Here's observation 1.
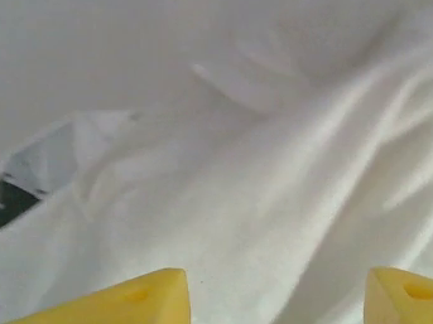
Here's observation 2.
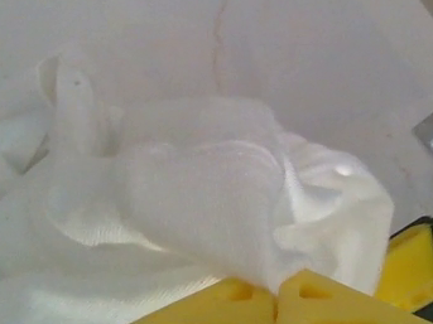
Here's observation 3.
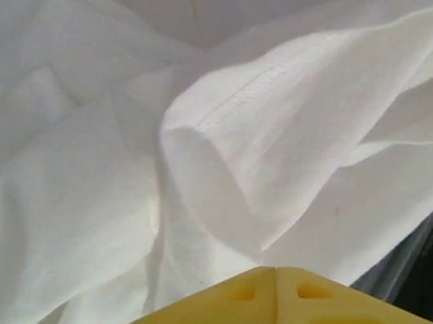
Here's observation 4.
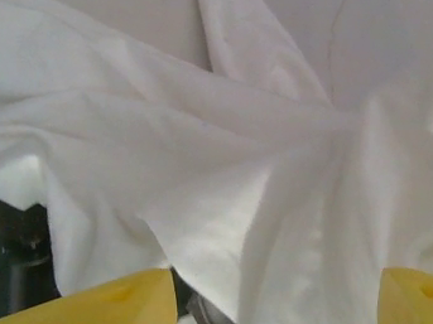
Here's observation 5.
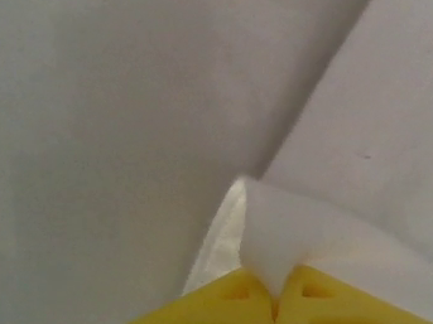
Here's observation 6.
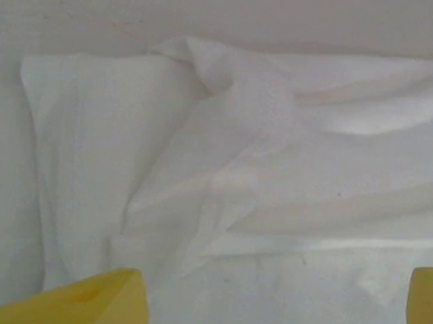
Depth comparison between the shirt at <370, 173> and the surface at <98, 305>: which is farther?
The shirt at <370, 173>

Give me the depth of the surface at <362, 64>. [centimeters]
~22.4 cm

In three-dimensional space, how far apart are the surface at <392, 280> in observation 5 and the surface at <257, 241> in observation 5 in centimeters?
~3.7 cm

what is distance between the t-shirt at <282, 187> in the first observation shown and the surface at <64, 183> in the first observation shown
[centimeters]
~27.3 cm

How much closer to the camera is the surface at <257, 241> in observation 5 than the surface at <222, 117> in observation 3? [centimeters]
2.9 cm

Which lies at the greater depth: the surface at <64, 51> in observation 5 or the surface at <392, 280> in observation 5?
The surface at <392, 280> in observation 5

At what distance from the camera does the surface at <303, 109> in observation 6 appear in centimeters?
~21.5 cm

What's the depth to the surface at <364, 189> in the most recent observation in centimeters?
~21.8 cm

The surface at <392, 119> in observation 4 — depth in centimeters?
~17.4 cm

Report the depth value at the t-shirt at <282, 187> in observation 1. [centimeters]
~14.1 cm

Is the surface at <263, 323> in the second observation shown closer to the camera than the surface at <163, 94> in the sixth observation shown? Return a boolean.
True

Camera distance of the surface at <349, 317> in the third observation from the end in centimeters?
~19.1 cm

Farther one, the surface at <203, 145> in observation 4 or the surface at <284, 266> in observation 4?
The surface at <203, 145> in observation 4

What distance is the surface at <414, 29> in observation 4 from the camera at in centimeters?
~53.6 cm

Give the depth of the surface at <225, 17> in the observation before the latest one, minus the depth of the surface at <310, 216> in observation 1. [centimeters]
-4.2 cm

